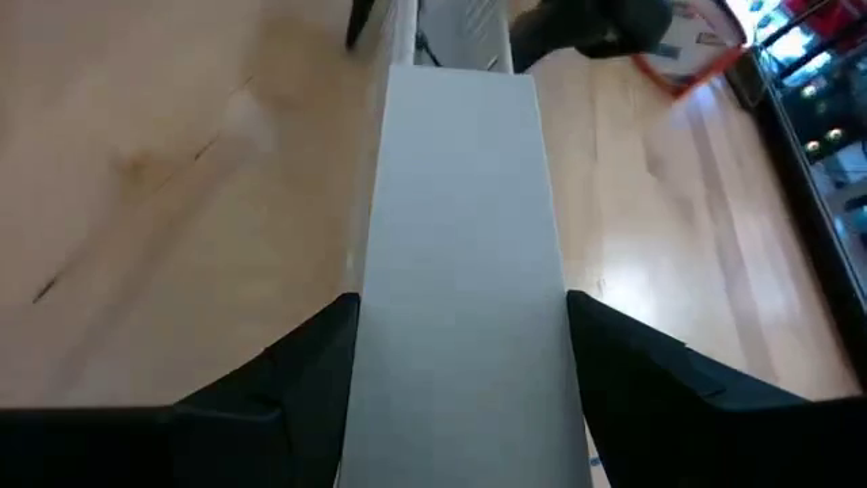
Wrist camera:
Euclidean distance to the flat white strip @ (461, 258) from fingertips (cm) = 1.8
